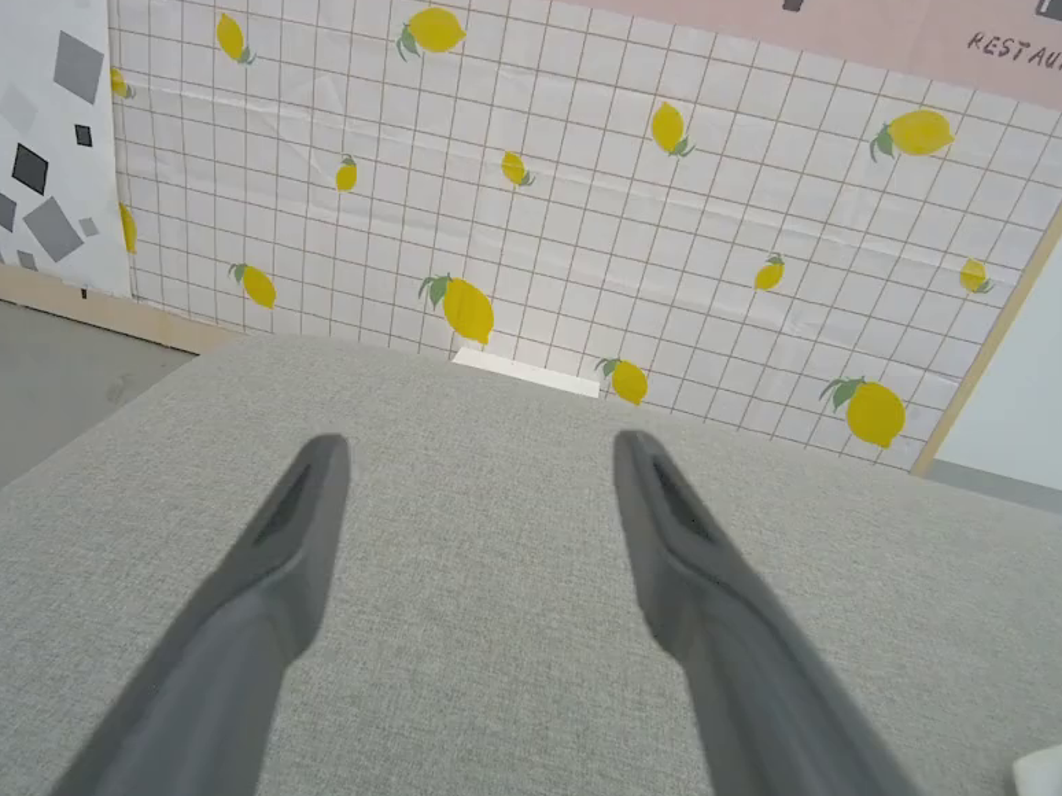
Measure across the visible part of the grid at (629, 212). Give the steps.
Physical size ≈ 125.3 cm
Edge pixels: (116, 105), (1008, 292)
Size in pixels = √((1008 − 116)² + (292 − 105)²) = 911 px
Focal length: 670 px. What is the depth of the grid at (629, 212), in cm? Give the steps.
Depth = focal length × physical size / size in pixels = 670 × 125.3 / 911 = 92.2 cm
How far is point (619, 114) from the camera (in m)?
0.841
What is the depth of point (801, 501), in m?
0.395
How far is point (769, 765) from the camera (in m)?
0.059
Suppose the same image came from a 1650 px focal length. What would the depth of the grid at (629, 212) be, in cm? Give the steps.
Depth = focal length × physical size / size in pixels = 1650 × 125.3 / 911 = 226.9 cm
